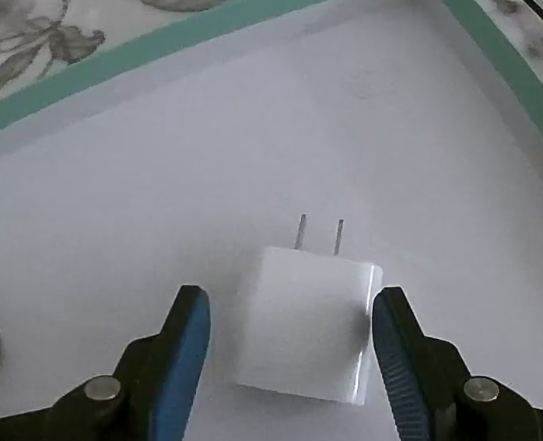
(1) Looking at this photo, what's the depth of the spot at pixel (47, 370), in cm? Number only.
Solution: 16.0
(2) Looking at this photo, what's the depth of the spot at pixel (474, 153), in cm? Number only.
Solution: 17.4
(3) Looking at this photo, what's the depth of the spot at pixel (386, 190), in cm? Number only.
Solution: 17.3
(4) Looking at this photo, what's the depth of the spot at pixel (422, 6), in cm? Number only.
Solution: 19.5
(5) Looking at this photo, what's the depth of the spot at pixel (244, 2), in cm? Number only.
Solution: 17.7
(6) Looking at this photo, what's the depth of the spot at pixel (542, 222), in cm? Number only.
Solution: 16.1
